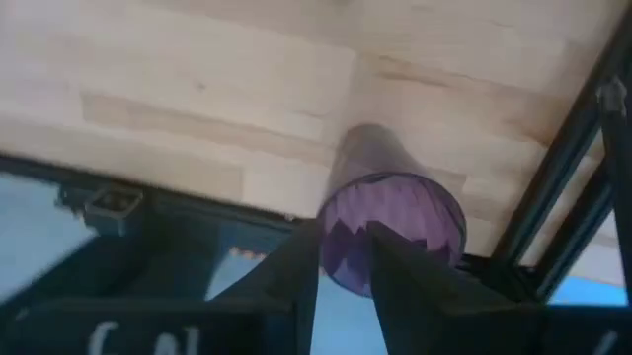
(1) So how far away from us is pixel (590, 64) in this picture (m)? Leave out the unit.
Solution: 0.282
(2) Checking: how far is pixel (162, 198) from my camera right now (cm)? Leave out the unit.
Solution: 35.3
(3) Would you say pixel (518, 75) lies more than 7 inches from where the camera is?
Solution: yes
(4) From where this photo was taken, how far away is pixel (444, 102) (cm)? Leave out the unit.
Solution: 30.2
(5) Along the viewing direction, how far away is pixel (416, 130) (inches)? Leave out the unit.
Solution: 12.4
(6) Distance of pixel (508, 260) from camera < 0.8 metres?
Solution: yes
